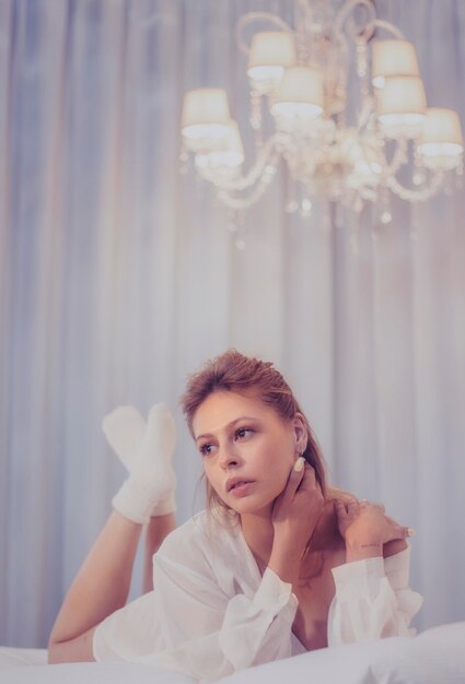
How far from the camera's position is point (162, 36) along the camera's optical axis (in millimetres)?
3738

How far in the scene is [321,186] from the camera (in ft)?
10.1

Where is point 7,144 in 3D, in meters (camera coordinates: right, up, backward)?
(-0.84, 0.73, -3.63)

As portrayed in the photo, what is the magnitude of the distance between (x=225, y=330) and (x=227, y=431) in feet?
6.74

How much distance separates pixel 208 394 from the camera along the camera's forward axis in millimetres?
1683

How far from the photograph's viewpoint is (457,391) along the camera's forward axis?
11.8 ft

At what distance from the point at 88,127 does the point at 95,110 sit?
0.07 metres

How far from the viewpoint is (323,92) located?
288 cm

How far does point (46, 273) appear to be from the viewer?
3.59 m

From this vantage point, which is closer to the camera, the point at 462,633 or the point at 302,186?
the point at 462,633

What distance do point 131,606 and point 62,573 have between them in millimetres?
1547

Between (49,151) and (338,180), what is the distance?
1187 millimetres

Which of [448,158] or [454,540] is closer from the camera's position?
[448,158]

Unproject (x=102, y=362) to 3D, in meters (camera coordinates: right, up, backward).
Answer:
(-0.48, -0.07, -3.60)

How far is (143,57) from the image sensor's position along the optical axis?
3.74 meters

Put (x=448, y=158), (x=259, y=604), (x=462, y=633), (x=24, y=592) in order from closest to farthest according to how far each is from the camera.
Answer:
1. (x=462, y=633)
2. (x=259, y=604)
3. (x=448, y=158)
4. (x=24, y=592)

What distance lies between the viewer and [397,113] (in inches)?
108

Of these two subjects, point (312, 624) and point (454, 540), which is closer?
point (312, 624)

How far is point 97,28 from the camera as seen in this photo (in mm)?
3756

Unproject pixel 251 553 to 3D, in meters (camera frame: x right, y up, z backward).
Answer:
(0.03, -0.37, -1.71)

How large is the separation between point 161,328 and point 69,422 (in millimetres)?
483

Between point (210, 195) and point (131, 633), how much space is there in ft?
6.81

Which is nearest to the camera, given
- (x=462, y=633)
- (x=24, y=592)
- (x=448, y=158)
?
(x=462, y=633)
